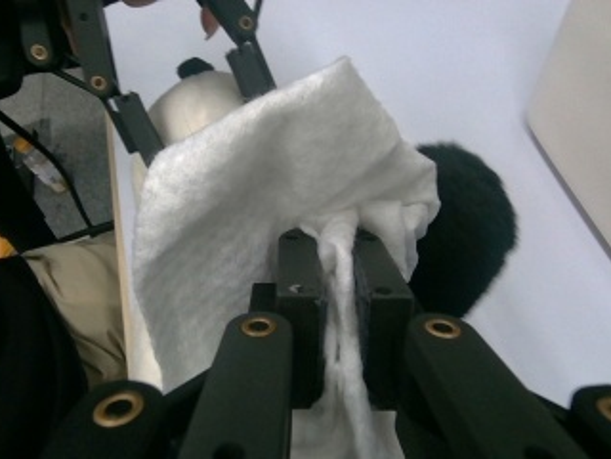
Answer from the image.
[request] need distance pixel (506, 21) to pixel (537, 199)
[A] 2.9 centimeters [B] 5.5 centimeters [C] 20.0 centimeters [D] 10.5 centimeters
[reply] C
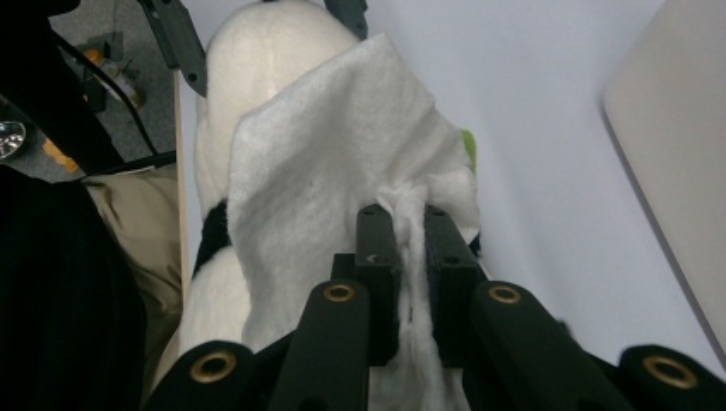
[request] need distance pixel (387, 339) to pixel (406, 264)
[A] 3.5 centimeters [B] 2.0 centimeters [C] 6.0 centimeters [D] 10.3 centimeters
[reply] B
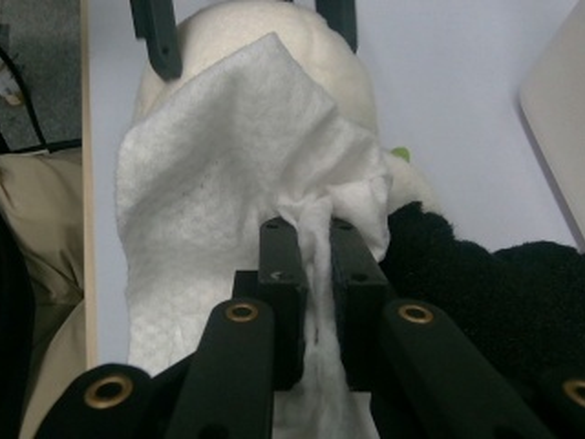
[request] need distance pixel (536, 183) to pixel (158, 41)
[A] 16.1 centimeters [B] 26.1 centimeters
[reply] B
